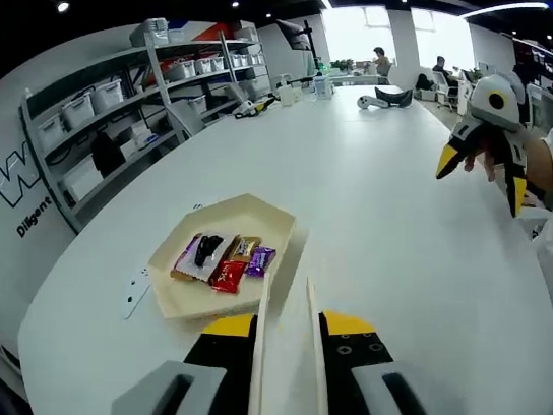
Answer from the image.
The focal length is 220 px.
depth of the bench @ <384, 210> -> 279 mm.
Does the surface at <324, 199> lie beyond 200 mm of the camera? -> Yes.
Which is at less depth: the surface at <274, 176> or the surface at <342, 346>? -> The surface at <342, 346>.
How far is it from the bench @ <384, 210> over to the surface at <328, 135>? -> 355 mm.
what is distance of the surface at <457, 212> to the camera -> 232 mm.
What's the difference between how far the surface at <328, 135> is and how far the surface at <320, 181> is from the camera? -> 190 mm.
